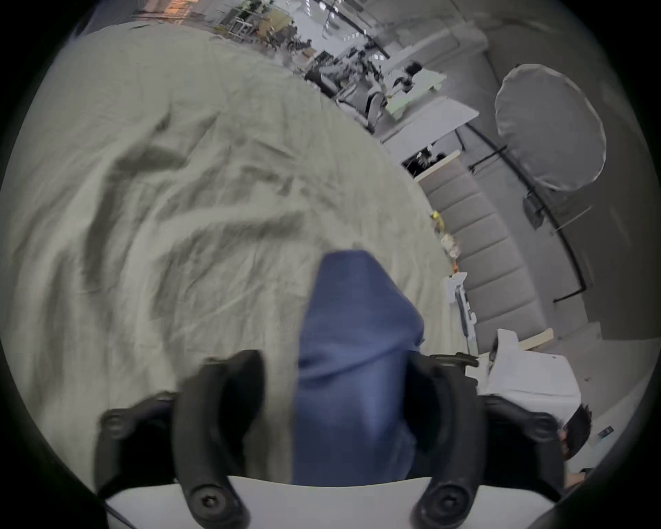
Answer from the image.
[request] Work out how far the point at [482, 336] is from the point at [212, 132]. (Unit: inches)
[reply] Estimated: 43.3 inches.
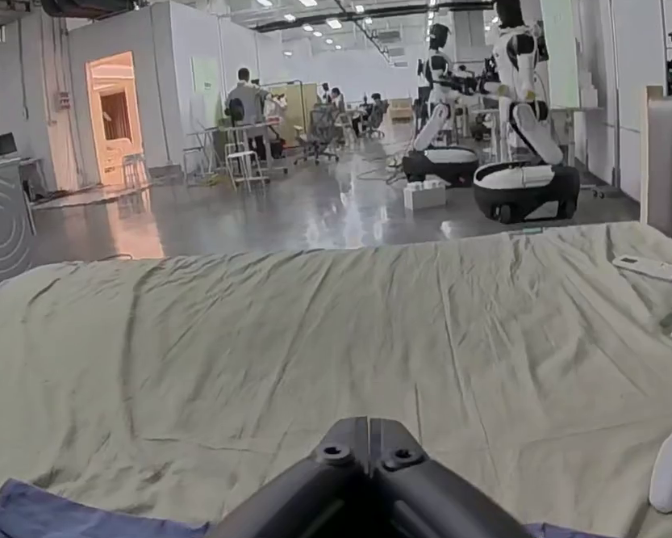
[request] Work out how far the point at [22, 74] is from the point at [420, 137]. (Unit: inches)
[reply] Estimated: 268.0 inches.
